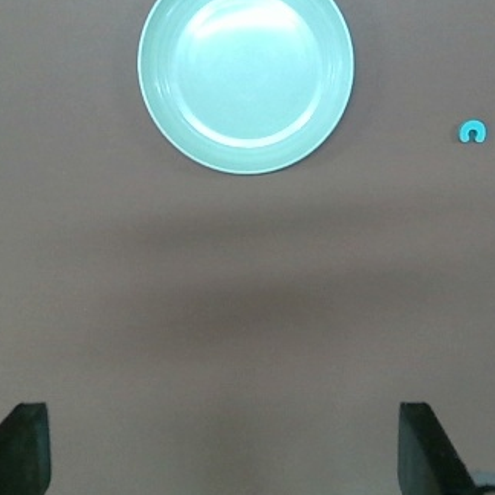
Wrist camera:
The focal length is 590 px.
[request] Robot, how far are your fingertips from the plate near [246, 48]? Answer in a sentence.
[reply] The plate near [246, 48] sits 44 cm from the gripper's fingertips.
